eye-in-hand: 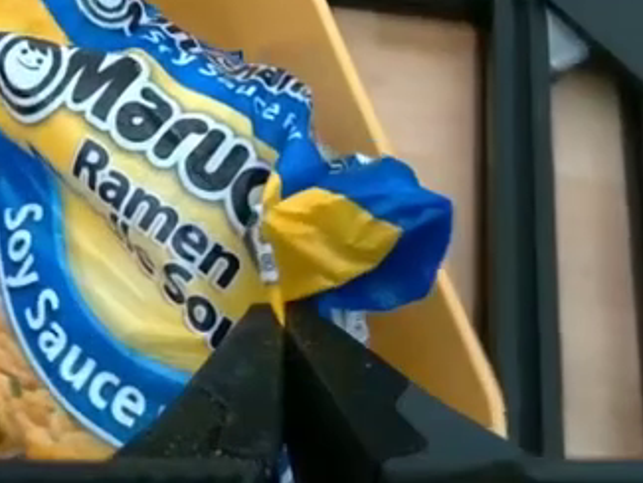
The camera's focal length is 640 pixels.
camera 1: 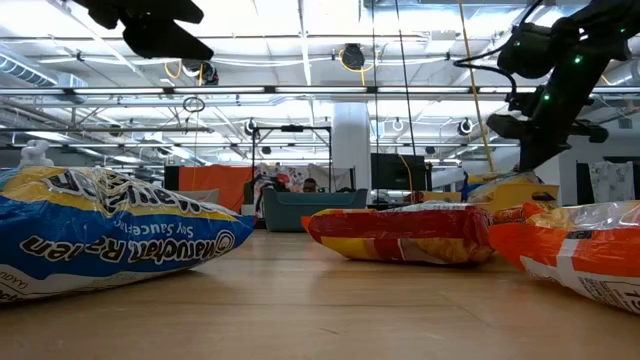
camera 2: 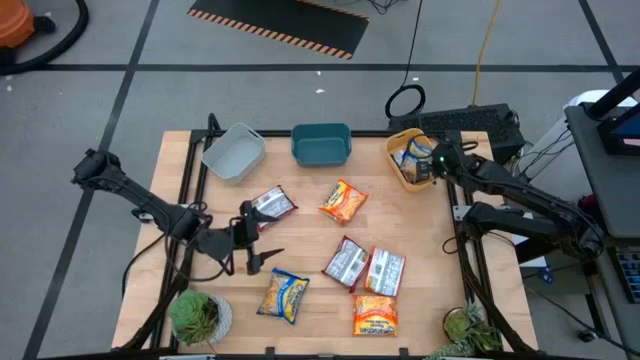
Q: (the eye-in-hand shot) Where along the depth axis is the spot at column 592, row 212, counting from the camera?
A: 0.24 metres
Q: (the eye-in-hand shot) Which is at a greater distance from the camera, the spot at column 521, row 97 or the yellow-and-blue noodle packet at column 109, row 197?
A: the spot at column 521, row 97
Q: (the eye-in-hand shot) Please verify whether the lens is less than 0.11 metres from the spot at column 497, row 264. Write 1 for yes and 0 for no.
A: 0
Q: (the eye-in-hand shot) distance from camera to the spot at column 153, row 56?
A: 0.13 metres
